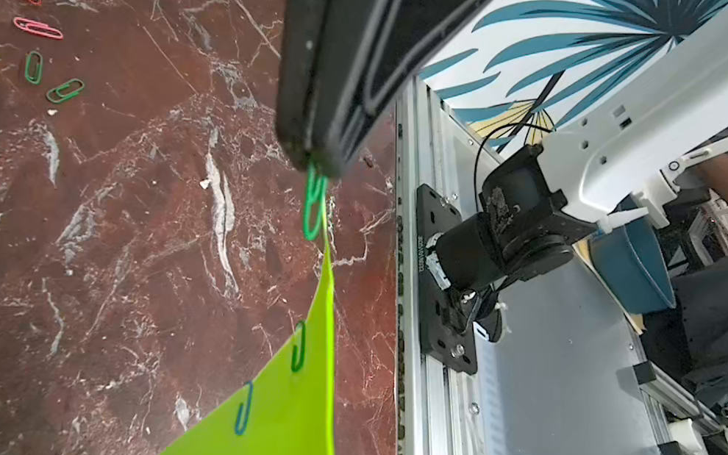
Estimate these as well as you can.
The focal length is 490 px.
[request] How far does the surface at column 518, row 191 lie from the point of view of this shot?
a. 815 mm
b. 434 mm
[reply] b
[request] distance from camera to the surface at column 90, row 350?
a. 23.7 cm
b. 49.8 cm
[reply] a
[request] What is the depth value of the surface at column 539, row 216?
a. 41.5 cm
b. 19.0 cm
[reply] a
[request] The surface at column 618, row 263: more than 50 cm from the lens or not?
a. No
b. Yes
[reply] b
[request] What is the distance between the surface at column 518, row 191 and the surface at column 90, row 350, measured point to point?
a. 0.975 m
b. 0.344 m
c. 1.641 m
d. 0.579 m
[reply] b
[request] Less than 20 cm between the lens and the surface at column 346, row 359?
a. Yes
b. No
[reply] b
